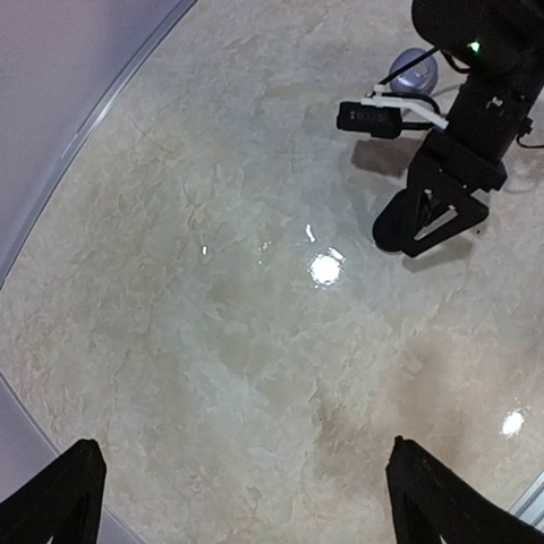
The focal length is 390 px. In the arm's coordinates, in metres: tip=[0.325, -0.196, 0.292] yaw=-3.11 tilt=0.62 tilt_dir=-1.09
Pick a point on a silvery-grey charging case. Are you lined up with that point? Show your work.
Silvery-grey charging case: pixel (409, 73)
Where the gripper would land if it went straight down: (332, 352)
Offset right in the image ~ 0.099 m
Offset up in the image ~ 0.285 m
Image right, in the arm's axes = (cos(yaw), sin(yaw)) = (cos(-3.11), sin(-3.11)) = (-1.000, -0.032)
Image up, in the arm's axes = (-sin(yaw), cos(yaw)) = (0.032, -1.000)
Move = offset right * image right + offset up * image up = 0.099 * (-1.000, -0.032) + 0.285 * (0.032, -1.000) = (-0.090, -0.288) m
New position = tip + move = (0.325, -0.196) + (-0.090, -0.288) = (0.235, -0.484) m
Length of the move = sqrt((-0.090)**2 + (-0.288)**2) = 0.302 m
Lined up (within 0.02 m)? 0.302 >= 0.02, so no
